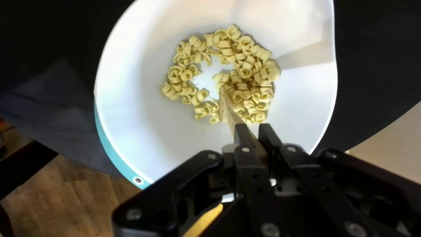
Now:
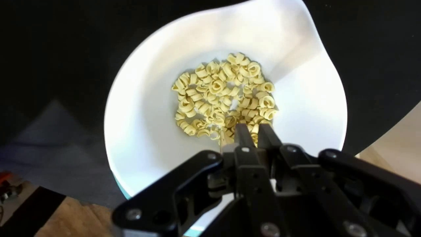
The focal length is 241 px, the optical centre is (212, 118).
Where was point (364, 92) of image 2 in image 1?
[360, 88]
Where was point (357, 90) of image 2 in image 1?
[354, 85]
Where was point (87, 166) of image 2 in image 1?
[84, 131]
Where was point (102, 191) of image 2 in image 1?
[94, 158]
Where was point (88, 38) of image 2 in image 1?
out of view
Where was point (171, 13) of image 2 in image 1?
out of view
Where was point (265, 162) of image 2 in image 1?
on the gripper
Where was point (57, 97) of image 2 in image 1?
[65, 56]
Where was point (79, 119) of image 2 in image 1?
[82, 81]
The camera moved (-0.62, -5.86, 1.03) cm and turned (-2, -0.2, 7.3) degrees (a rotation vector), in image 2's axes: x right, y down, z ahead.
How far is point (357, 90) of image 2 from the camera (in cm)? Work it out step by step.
Same point in image 1: (354, 85)
Lens distortion: small
Corrected for the turn = (354, 85) rotated by (2, 0.2, -7.3) degrees = (350, 58)
Parallax in y = 58 - 90 = -32 px
Pixels from centre = 58 - 118 = -60 px
Depth = (focal length · move down - pixels from centre · move ahead) / parallax = (241 · (-5.86) - (-60) · 1.03) / (-32) = (-1412.26 - (-61.8)) / (-32) = -1350.46 / (-32) = 42.2 cm
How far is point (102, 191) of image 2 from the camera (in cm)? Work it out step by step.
Same point in image 1: (94, 158)
Lens distortion: small
Corrected for the turn = (94, 158) rotated by (2, 0.2, -7.3) degrees = (101, 164)
Parallax in y = 164 - 191 = -27 px
Pixels from centre = 164 - 118 = 46 px
Depth = (focal length · move down - pixels from centre · move ahead) / parallax = (241 · (-5.86) - 46 · 1.03) / (-27) = (-1412.26 - 47.38) / (-27) = -1459.64 / (-27) = 54.1 cm
